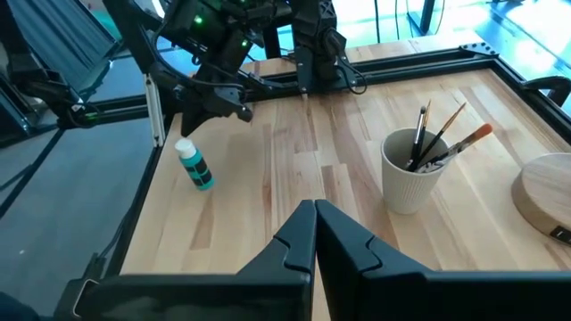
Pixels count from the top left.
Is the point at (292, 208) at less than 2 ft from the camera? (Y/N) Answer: Y.
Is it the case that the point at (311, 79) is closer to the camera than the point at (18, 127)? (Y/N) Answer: Y.
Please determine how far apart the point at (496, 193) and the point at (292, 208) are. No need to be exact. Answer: Around 1 ft, point to point.
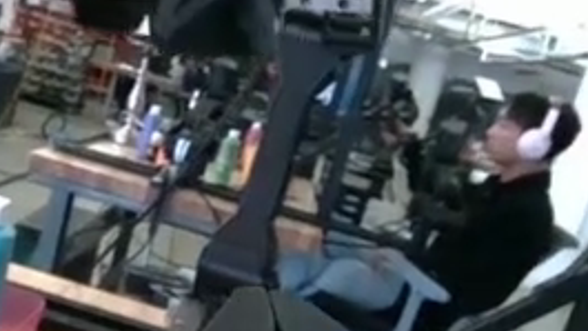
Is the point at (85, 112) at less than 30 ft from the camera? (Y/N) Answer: Y.
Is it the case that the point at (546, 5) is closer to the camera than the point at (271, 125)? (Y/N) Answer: N.
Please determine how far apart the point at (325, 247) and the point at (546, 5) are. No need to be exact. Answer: Around 11 ft, point to point.
